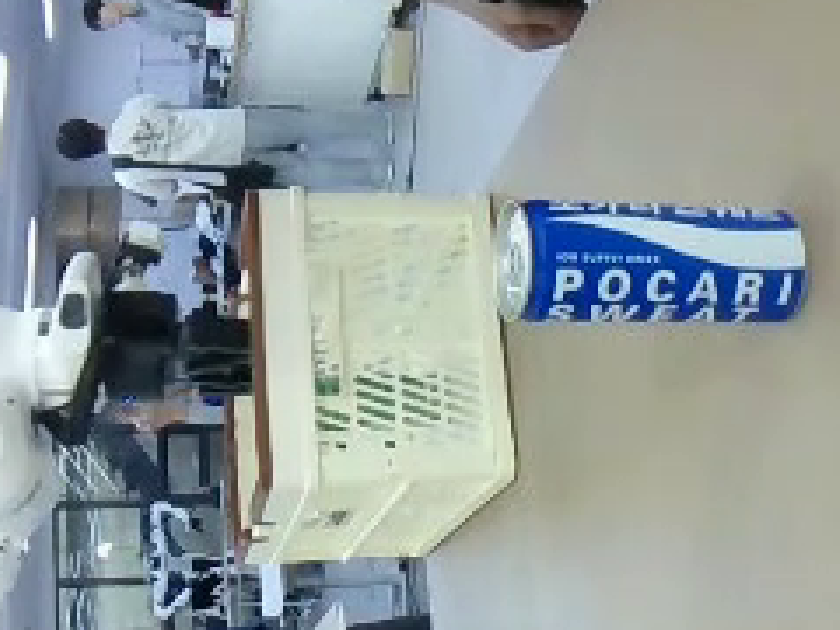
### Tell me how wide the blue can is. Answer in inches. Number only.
1.9

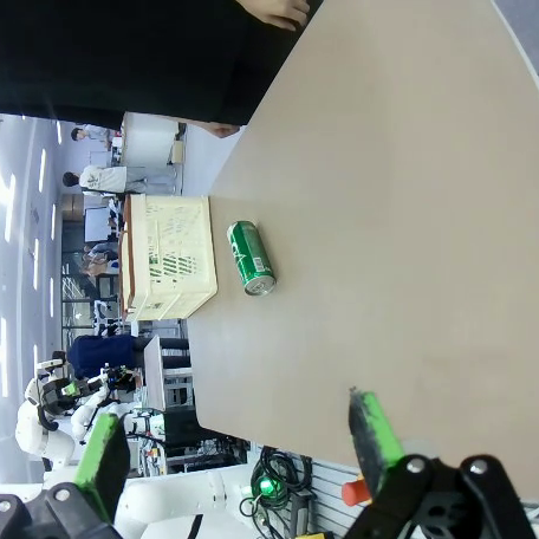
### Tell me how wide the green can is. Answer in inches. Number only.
2.0

